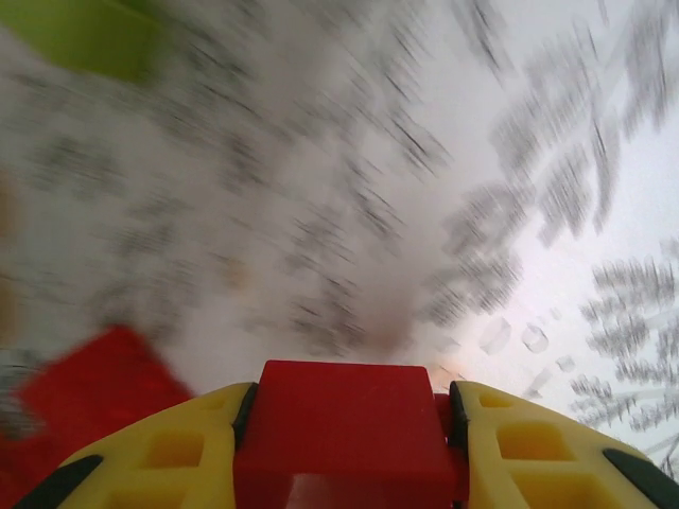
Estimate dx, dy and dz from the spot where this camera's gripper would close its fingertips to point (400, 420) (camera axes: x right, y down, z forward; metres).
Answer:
(0.008, -0.005, -0.020)

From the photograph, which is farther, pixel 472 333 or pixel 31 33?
pixel 472 333

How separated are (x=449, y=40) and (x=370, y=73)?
0.022 metres

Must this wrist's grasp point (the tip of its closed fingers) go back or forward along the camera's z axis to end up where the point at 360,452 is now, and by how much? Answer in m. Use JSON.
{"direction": "back", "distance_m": 0.027}

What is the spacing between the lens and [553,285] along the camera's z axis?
11.7 cm

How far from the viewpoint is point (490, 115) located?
0.109 meters

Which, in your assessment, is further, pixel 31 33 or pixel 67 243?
pixel 67 243

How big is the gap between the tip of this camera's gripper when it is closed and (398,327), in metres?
0.041

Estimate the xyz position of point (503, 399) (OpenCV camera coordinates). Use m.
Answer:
(0.031, 0.028, 0.080)

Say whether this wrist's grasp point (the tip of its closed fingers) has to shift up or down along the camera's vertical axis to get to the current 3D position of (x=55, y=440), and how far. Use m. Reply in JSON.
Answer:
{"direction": "down", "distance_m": 0.023}

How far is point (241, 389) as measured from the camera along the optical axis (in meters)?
0.086

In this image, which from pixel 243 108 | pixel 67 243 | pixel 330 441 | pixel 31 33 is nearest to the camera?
pixel 330 441

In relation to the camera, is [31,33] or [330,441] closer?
[330,441]

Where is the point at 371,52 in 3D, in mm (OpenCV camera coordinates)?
(8, -54, 110)

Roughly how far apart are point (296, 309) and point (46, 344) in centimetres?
10.5

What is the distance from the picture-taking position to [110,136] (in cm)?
13.1

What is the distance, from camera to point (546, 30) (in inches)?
3.99

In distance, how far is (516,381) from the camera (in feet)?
0.415

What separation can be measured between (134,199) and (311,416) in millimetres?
100

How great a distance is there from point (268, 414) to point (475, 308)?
7.2 cm

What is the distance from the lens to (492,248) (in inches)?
4.62

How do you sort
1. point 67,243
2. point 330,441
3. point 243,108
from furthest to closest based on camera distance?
1. point 67,243
2. point 243,108
3. point 330,441

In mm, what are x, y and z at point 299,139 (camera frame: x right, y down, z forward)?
(-13, -34, 120)

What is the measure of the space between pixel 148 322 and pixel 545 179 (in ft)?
0.449

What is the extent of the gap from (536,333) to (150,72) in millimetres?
139

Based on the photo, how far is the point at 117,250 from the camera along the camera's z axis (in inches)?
5.57

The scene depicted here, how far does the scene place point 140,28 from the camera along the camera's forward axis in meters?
0.110
